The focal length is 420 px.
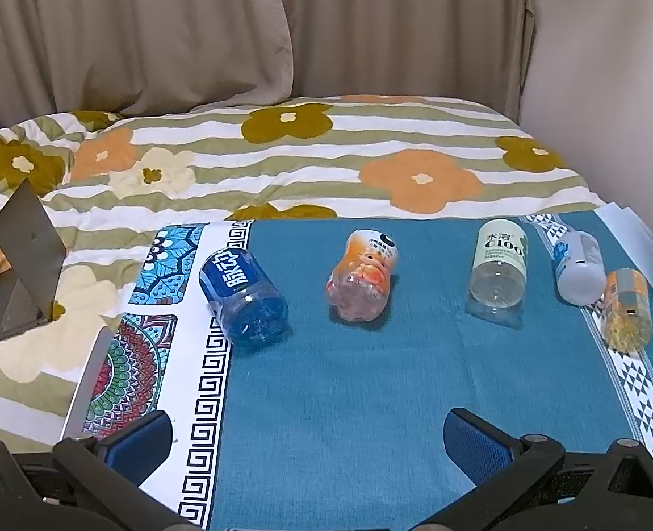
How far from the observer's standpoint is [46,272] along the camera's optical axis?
0.732 meters

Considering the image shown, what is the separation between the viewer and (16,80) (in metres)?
1.224

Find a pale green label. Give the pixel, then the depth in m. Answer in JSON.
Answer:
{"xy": [501, 247], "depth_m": 0.425}

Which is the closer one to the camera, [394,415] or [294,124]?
[394,415]

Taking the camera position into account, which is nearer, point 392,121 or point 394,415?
point 394,415

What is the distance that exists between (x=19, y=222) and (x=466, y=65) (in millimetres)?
1599

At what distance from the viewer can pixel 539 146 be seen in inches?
45.30

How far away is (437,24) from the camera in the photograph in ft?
4.581

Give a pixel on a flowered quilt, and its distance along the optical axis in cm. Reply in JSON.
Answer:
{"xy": [260, 161], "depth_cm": 108.5}

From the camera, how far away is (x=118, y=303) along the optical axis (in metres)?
0.720

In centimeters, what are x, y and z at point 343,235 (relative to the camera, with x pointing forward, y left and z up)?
(54.4, -2.2, 3.9)

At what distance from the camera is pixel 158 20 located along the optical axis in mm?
1232

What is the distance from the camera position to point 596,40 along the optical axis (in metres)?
0.973

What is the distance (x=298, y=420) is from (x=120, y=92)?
1611 millimetres

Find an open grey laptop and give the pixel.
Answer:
[16,275]

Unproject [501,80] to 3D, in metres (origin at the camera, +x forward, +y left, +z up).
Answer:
(1.495, -0.705, 0.762)

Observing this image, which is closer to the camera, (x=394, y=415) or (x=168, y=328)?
(x=394, y=415)

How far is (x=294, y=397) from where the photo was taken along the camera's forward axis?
0.367 metres

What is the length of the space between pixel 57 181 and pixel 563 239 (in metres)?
1.326

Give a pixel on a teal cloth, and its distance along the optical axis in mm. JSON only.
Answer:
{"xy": [345, 377], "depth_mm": 382}

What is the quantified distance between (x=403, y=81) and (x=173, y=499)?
1.613 m
